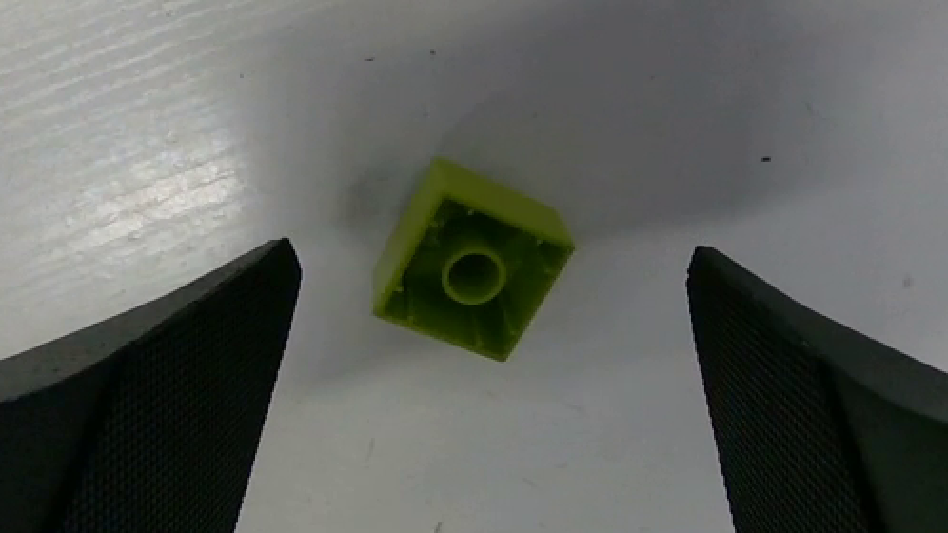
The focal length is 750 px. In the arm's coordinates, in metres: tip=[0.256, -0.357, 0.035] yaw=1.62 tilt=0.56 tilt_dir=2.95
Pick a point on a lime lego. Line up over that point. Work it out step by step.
Lime lego: pixel (473, 259)
Going straight down, the gripper lands at: (485, 242)
Offset right in the picture ≈ -0.002 m
Offset up in the picture ≈ -0.005 m
Picture right, in the arm's axes = (cos(yaw), sin(yaw)) = (cos(1.62), sin(1.62)) = (-0.049, 0.999)
Picture up, in the arm's axes = (-sin(yaw), cos(yaw)) = (-0.999, -0.049)
Move = offset right × picture right + offset up × picture up = -0.002 × (-0.049, 0.999) + (-0.005) × (-0.999, -0.049) = (0.005, -0.002) m
Target = tip + move = (0.256, -0.357) + (0.005, -0.002) = (0.261, -0.359) m
Distance to move = √(0.005² + (-0.002)²) = 0.005 m
Lined up before moving (within 0.02 m)? 0.005 < 0.02, so yes
